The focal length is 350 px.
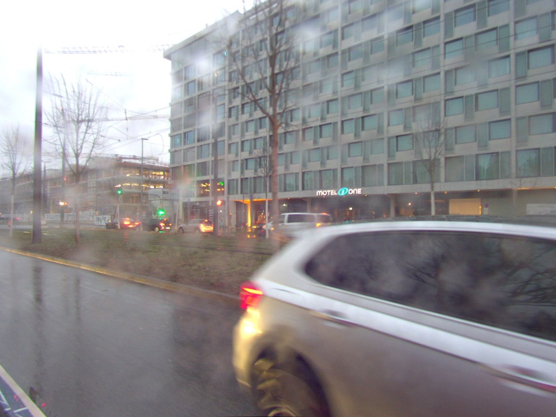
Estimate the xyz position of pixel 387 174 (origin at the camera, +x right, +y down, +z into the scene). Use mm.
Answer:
(12035, -3652, 38313)

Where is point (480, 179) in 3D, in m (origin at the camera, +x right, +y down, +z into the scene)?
(18.89, -2.69, 33.03)

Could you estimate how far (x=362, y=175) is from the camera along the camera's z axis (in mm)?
40555

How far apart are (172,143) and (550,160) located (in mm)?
59574

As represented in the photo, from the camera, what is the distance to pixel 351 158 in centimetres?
4105

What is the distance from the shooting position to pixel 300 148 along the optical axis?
150 ft

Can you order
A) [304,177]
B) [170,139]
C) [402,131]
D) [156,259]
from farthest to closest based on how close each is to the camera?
[170,139]
[304,177]
[402,131]
[156,259]

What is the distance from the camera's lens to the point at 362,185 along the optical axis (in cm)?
4034

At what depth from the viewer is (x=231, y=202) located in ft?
179

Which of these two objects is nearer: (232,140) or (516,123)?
(516,123)

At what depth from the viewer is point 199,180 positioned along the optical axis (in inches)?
2461

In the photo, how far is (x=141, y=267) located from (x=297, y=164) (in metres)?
38.7

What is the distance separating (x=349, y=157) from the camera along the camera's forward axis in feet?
137

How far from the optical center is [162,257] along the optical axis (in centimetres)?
1178

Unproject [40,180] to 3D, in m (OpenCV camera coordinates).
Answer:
(-11.60, -1.33, 16.60)

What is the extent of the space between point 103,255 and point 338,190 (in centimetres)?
3302

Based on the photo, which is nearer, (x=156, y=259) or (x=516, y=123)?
(x=156, y=259)

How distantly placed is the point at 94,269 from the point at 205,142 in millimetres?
55336

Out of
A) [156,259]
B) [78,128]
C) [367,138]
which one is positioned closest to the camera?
[156,259]

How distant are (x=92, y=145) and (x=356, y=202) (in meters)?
33.8

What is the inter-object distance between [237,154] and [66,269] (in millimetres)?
45516

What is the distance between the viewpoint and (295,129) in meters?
7.79

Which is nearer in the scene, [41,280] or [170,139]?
[41,280]
